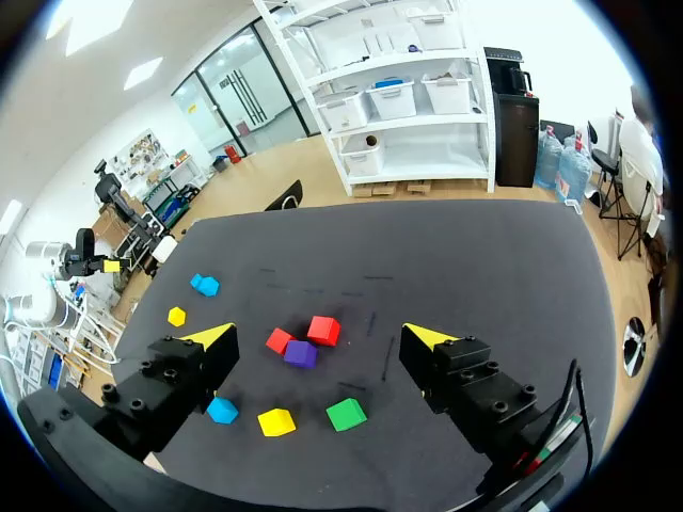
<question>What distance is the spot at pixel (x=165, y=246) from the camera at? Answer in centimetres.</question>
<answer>215</answer>
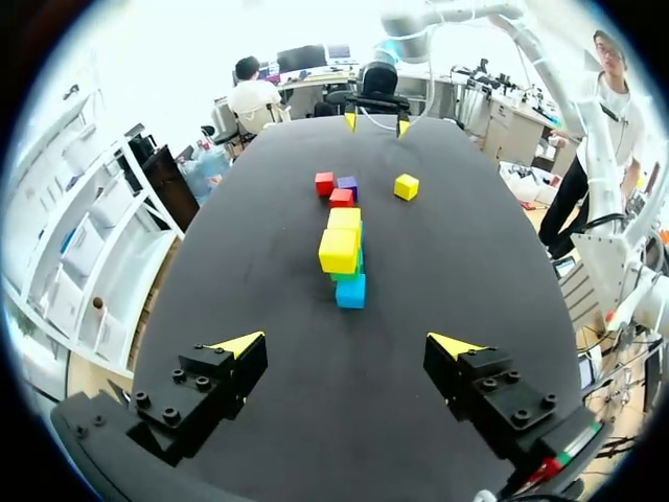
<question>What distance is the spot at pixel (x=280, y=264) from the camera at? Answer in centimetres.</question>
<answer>30</answer>
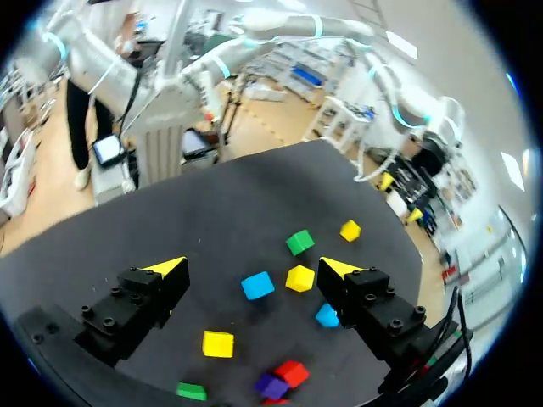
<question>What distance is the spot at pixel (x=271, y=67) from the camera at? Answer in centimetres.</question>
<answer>411</answer>
